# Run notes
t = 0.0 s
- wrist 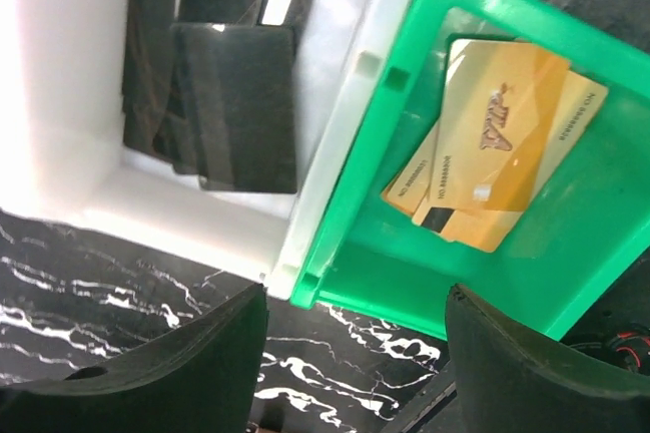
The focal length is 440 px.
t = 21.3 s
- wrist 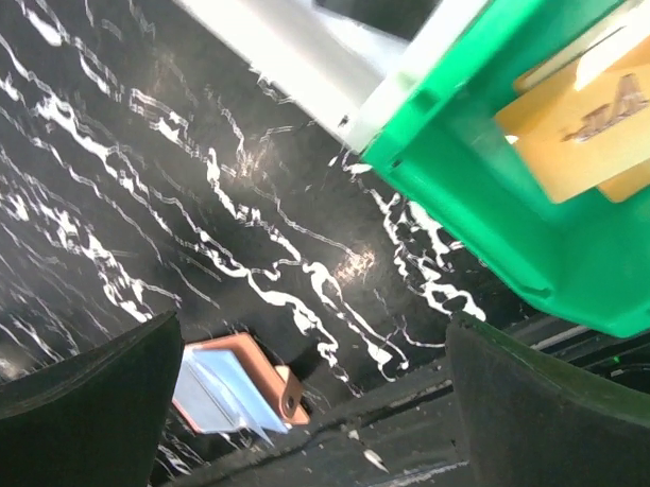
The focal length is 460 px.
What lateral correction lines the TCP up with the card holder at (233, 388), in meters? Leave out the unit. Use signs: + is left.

0.073

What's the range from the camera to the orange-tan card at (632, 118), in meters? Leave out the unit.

0.189

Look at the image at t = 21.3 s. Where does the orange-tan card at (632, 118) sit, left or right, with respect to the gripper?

right

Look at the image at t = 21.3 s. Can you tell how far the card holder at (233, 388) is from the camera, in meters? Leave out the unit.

0.410

